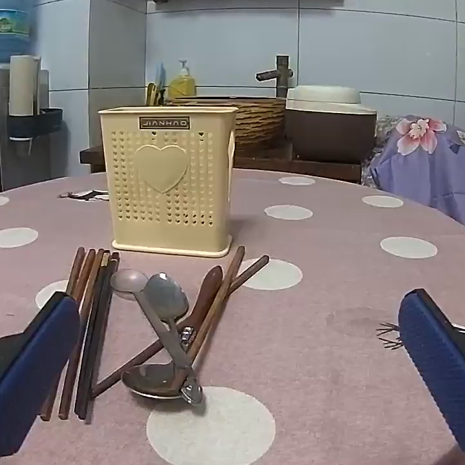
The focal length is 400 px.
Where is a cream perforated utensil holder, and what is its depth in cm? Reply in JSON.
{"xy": [170, 187], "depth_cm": 40.5}
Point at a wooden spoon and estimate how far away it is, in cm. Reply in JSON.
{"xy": [206, 303], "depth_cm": 30.3}
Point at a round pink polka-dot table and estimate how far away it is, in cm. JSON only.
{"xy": [302, 442], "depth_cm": 17.7}
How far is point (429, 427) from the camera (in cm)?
17.5
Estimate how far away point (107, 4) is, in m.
1.16
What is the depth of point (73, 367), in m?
0.23
